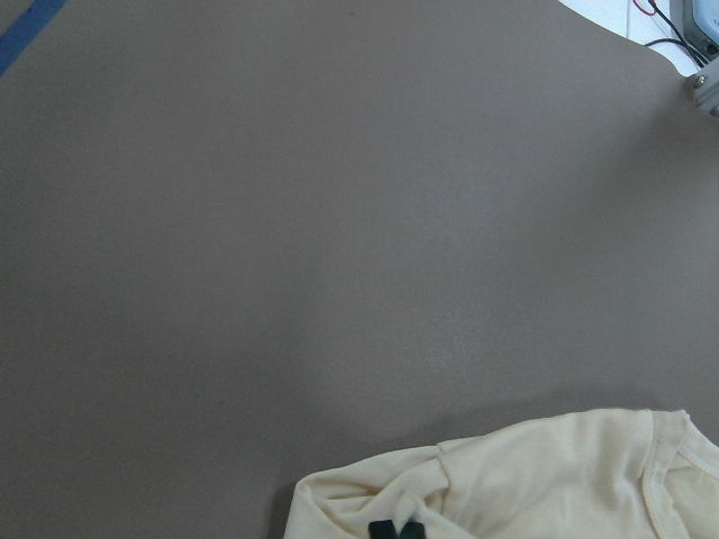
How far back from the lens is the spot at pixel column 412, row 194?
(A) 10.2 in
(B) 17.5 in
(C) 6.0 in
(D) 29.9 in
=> (A)
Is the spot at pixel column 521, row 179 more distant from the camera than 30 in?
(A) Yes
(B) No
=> (B)
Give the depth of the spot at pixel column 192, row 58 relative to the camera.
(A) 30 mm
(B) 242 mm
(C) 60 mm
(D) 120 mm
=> (B)
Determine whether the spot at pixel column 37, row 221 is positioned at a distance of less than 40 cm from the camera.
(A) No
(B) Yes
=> (B)
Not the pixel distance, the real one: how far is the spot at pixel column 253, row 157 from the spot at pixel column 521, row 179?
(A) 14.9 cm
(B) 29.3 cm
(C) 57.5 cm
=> (A)
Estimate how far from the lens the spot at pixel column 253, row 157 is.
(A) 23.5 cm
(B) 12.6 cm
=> (A)
